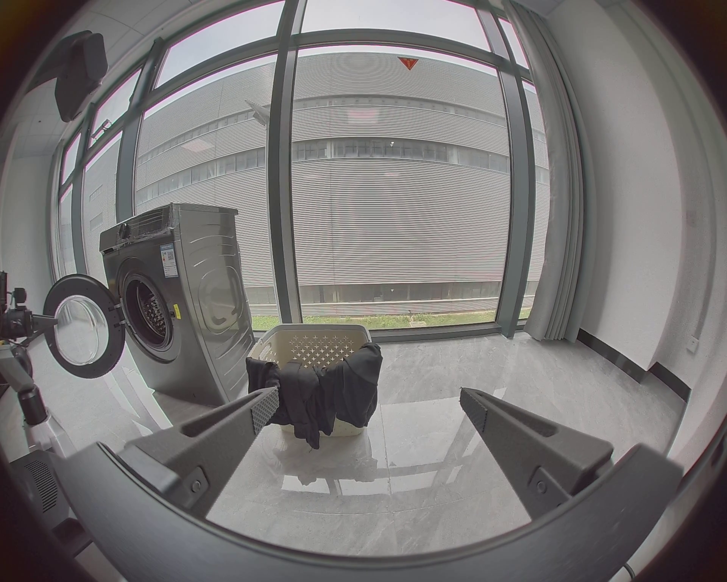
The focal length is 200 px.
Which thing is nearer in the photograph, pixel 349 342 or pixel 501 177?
pixel 349 342

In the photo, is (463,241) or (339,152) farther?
(463,241)

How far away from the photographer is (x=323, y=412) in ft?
1.67

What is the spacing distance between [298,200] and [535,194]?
4.723 ft

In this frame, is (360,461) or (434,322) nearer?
(360,461)

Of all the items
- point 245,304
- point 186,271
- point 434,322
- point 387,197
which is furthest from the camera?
point 434,322

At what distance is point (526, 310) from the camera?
1178 mm

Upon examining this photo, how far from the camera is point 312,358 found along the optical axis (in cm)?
78.2

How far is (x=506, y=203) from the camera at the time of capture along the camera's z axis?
1067 millimetres

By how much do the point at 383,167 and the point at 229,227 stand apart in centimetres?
85.9

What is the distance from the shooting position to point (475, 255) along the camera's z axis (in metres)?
1.17

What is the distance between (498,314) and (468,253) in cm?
53.8

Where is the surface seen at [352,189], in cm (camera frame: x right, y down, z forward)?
(-6.6, -57.0, 103.4)

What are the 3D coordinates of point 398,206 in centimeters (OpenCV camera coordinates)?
(19.5, -48.2, 107.2)

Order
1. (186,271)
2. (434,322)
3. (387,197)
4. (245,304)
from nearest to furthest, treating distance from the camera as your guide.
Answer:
(186,271), (245,304), (387,197), (434,322)

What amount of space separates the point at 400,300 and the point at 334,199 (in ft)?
2.40

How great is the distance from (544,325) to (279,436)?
5.266 ft

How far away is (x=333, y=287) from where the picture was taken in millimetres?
1208

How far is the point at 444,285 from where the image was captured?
122.8 centimetres

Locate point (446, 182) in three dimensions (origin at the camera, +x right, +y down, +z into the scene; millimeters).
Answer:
(494, -643, 1034)

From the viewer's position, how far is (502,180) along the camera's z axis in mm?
1021

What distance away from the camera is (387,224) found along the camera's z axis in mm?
1100

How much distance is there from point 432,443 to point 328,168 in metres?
1.38
